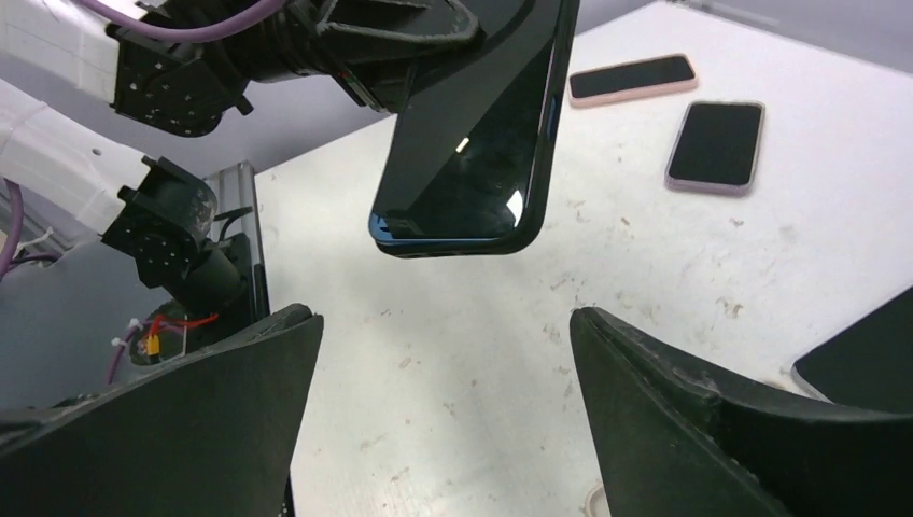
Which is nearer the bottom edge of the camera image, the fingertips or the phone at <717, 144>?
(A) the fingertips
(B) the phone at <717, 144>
A
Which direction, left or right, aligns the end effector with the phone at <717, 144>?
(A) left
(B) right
B
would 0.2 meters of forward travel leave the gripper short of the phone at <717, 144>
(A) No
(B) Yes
B
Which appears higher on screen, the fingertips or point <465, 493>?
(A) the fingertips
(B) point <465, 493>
A
